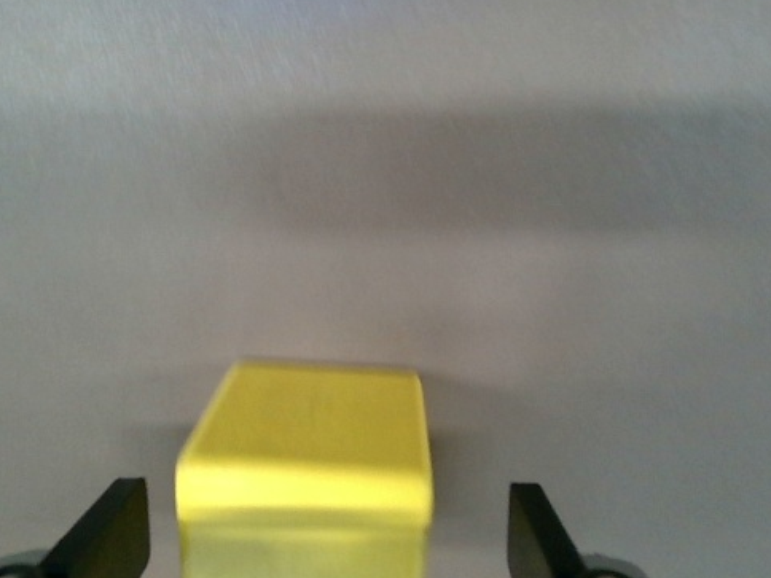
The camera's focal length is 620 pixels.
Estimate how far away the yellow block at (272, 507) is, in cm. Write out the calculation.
Physical size ≈ 4.8 cm
Edge pixels: (177, 507), (430, 507)
Size in pixels = 430 - 177 = 253 px
Depth = focal length · physical size / size in pixels = 620 · 4.8 / 253 = 11.8 cm
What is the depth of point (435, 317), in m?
0.158
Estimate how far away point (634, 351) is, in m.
0.159
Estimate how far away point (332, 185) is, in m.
0.149
